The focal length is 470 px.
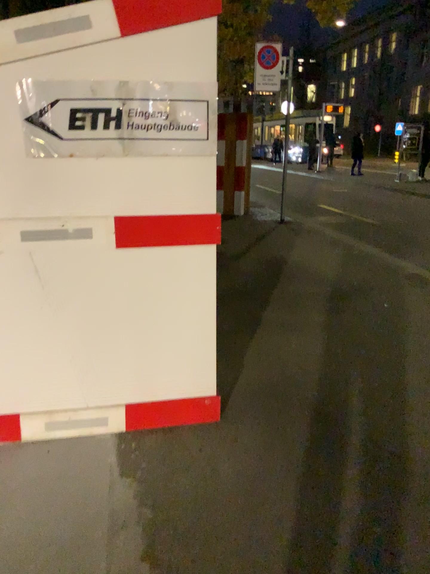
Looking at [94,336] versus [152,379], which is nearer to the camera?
[94,336]

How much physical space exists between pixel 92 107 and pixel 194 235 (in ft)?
2.33

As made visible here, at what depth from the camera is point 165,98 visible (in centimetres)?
203

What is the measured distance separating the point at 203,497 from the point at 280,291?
2865 millimetres

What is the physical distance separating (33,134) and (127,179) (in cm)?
42

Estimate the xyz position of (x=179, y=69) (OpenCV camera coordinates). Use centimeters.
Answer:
(-15, -91, 203)

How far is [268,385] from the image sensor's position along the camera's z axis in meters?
2.91

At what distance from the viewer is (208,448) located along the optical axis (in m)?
2.29

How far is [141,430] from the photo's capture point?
241cm

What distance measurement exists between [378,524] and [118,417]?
4.21 ft

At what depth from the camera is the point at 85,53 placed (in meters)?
1.93

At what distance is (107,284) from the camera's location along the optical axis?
2.21 metres

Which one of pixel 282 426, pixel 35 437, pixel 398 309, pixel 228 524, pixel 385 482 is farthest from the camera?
pixel 398 309

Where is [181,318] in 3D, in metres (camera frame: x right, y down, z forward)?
(-0.16, 0.19, 2.34)

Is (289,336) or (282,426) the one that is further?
(289,336)

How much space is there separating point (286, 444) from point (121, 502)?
2.79 feet

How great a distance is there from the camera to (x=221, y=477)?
209 centimetres

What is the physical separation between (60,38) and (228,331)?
237 cm

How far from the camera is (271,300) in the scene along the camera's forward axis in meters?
4.39

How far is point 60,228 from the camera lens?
2.10 meters

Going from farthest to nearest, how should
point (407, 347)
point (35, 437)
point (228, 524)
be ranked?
point (407, 347) > point (35, 437) > point (228, 524)

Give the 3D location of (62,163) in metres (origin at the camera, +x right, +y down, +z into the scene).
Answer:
(-0.65, -0.50, 2.02)

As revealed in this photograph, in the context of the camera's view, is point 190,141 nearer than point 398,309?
Yes
